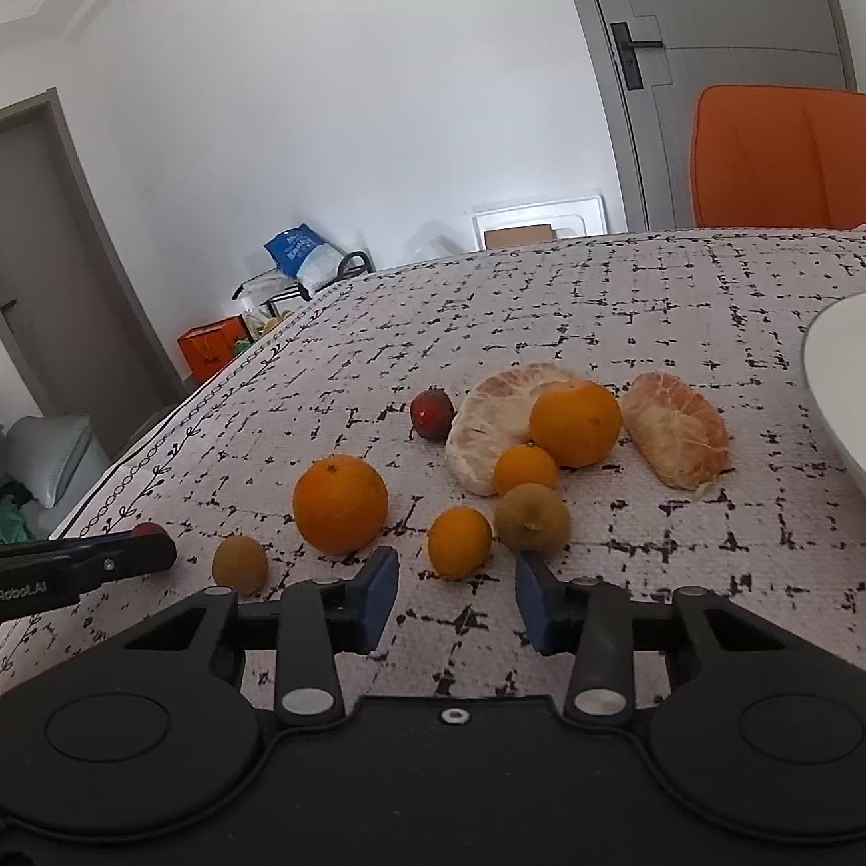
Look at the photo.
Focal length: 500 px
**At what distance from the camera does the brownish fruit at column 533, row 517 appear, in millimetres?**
165 mm from the camera.

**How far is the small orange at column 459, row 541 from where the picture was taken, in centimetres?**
Approximately 17.2 cm.

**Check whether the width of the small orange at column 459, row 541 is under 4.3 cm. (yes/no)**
Yes.

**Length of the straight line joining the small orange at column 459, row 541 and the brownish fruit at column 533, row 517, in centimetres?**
It's about 2.7 cm.

